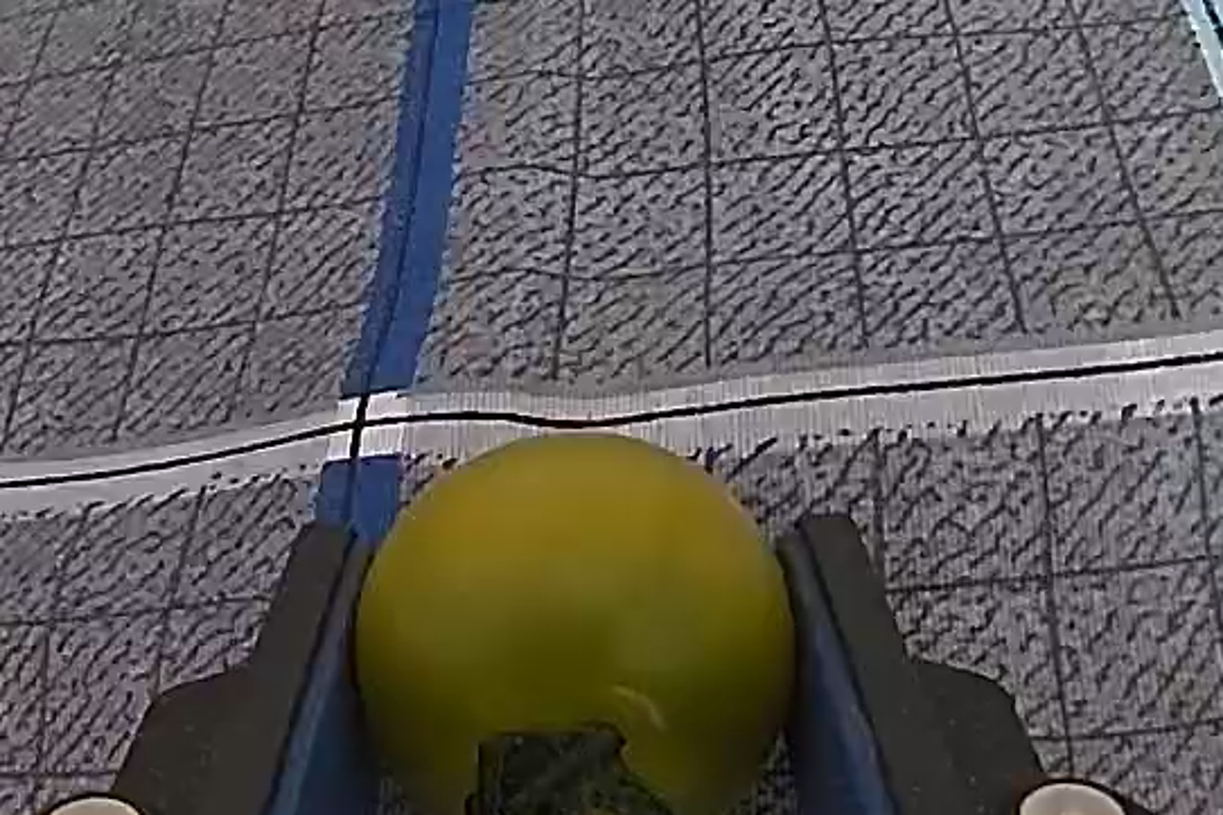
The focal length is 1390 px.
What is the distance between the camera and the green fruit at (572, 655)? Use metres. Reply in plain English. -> Close to 0.097m.
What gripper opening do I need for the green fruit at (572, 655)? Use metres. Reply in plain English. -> 0.036m wide.
